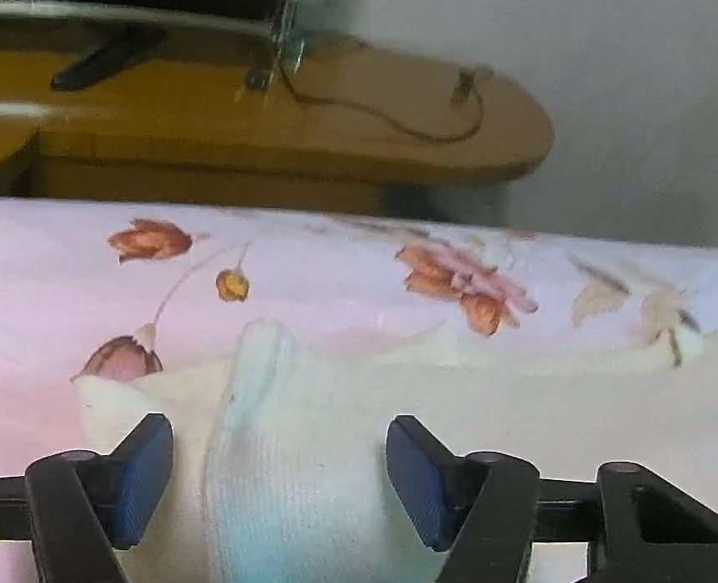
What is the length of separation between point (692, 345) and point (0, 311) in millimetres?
318

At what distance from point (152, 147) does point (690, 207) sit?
1421mm

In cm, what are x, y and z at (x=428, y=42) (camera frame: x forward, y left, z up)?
(98.3, -12.4, 41.3)

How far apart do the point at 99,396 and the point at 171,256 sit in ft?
0.27

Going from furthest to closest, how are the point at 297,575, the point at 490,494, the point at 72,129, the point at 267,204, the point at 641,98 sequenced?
the point at 641,98 > the point at 267,204 > the point at 72,129 > the point at 297,575 > the point at 490,494

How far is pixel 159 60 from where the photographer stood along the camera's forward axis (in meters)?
0.63

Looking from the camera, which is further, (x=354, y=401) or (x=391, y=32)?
(x=391, y=32)

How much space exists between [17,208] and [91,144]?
0.28 meters

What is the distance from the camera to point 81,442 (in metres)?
0.16

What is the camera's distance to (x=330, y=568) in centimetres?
13.5

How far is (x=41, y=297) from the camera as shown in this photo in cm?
19.5

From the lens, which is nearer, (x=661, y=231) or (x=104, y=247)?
(x=104, y=247)

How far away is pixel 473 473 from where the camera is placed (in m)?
0.11

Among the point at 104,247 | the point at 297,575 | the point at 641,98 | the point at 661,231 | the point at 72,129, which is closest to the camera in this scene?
the point at 297,575

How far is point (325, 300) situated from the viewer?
243mm

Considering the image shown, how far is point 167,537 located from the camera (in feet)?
0.43

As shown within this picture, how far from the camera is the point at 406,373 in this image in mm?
204

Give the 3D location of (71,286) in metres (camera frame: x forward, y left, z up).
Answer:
(0.205, 0.101, 0.002)

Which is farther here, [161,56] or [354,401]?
[161,56]

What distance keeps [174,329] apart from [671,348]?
0.784 ft

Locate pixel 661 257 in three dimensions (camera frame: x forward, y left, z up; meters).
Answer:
(0.398, -0.212, 0.023)

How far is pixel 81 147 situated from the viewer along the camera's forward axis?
1.579ft

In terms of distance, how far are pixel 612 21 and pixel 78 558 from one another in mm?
1256
